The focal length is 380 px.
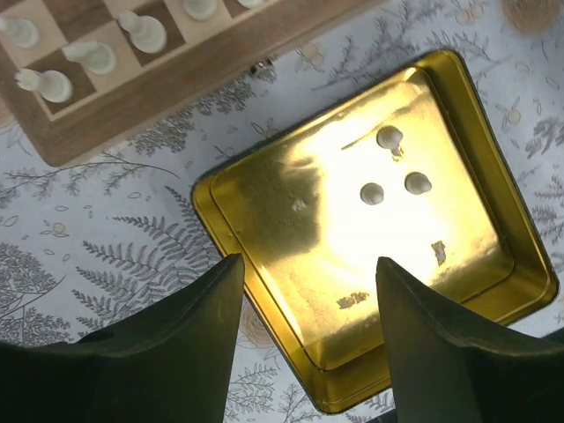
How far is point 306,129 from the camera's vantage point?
255mm

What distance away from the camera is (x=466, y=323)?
78 mm

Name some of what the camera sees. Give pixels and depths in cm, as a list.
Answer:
- gold tin (205, 189): 23.5 cm

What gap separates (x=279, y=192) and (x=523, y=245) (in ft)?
0.557

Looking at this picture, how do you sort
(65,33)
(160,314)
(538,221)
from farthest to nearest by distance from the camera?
(538,221) > (65,33) > (160,314)

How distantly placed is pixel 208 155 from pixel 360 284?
0.141 m

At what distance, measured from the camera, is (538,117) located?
251 mm

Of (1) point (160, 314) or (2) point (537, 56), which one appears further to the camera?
(2) point (537, 56)

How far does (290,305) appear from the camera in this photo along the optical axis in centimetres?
27.6

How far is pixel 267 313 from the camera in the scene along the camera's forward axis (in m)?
0.240

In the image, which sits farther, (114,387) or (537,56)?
(537,56)

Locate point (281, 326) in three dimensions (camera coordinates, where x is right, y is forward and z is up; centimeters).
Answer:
(0.0, 26.1, -7.9)

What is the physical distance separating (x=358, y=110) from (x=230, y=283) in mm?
172

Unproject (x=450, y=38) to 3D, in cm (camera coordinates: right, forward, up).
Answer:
(11.4, 24.6, 11.7)

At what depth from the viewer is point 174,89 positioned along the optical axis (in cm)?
23.6

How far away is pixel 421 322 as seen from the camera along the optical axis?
0.082 metres

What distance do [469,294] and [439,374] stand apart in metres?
0.227

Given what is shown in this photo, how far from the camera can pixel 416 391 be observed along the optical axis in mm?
88
